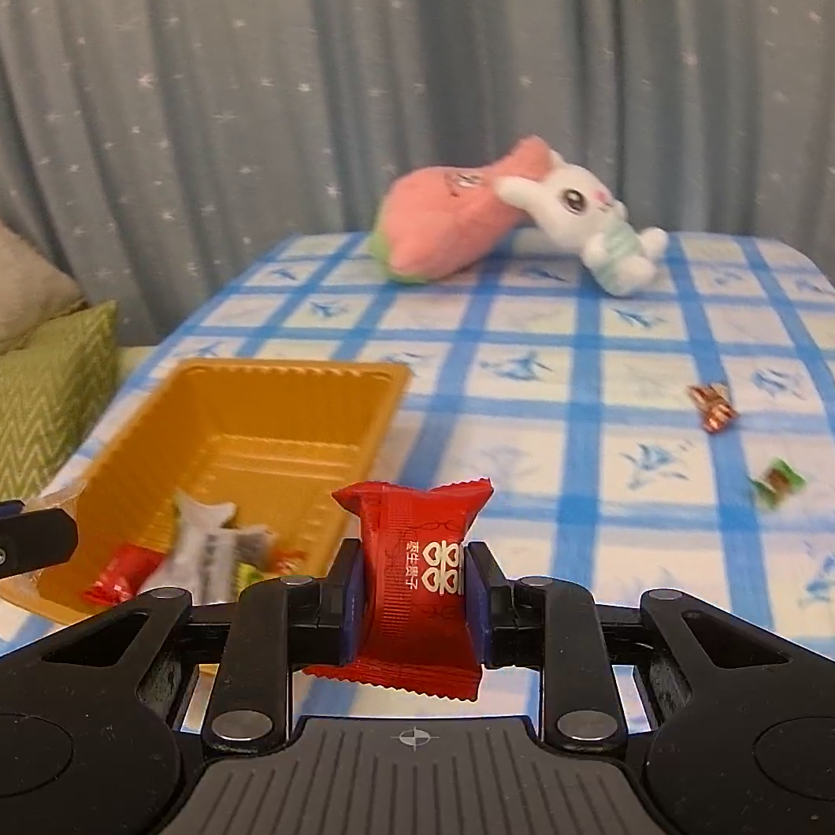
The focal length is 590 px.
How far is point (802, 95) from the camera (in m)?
0.631
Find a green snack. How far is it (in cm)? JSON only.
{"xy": [780, 482], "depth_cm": 35.8}
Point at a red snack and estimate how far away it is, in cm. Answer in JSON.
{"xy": [413, 642], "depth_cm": 12.9}
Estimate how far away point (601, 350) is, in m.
0.539
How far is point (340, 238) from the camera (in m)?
0.891
